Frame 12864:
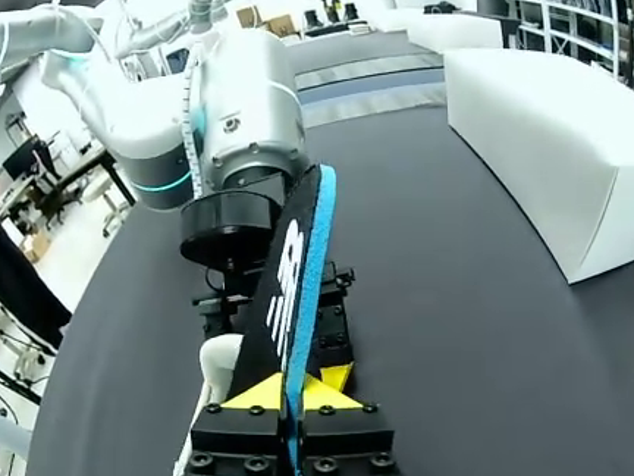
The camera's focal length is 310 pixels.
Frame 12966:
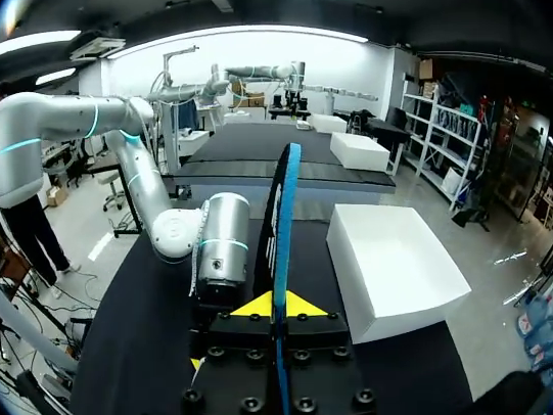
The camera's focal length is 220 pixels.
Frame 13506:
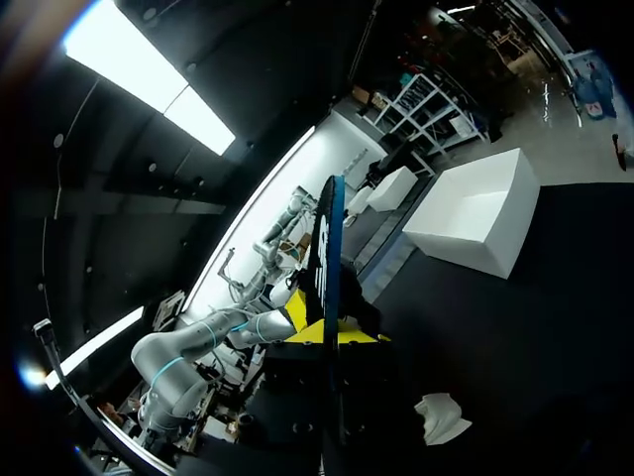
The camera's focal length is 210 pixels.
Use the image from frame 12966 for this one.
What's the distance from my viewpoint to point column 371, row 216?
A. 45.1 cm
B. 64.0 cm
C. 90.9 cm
B. 64.0 cm
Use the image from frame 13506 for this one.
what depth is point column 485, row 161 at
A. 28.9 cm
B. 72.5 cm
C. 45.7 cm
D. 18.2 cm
C. 45.7 cm
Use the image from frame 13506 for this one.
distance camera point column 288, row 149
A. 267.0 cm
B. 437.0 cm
B. 437.0 cm
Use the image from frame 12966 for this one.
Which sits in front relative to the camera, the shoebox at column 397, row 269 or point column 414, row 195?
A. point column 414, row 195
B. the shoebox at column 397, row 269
B. the shoebox at column 397, row 269
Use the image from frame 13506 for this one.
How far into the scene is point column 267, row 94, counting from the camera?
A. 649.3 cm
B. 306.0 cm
B. 306.0 cm
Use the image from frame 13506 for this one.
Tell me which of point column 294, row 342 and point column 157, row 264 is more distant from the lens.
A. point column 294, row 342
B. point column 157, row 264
B. point column 157, row 264
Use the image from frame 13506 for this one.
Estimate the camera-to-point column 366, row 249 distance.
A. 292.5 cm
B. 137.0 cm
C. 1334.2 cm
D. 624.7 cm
B. 137.0 cm
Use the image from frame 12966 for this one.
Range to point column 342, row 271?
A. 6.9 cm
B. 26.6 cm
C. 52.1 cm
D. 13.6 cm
C. 52.1 cm
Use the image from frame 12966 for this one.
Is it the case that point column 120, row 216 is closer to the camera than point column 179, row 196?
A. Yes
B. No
B. No
